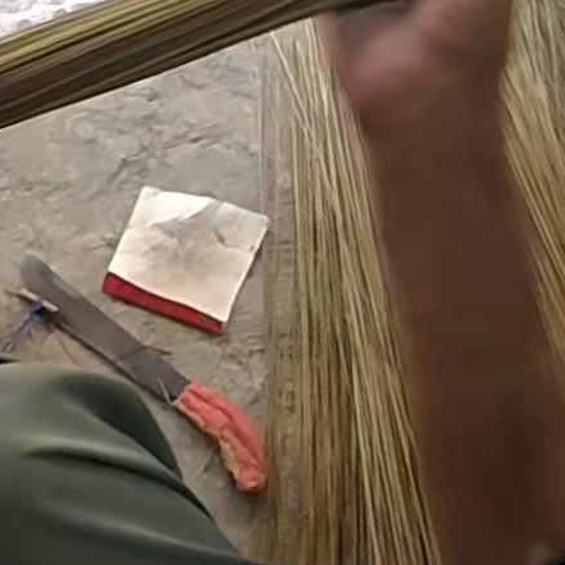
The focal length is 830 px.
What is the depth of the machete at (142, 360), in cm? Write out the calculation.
Edges: (22, 258), (268, 473)
Physical size ≈ 31.4 cm
Apparent size = √((268 − 22)² + (473 − 258)²) = 327 px
Distance = focal length × physical size ÷ apparent size = 830 × 31.4 ÷ 327 = 79.7 cm
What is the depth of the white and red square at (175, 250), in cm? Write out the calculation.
Edges: (123, 230), (247, 277)
Physical size ≈ 13.4 cm
Apparent size = √((247 − 123)² + (277 − 230)²) = 133 px
Distance = focal length × physical size ÷ apparent size = 830 × 13.4 ÷ 133 = 83.6 cm
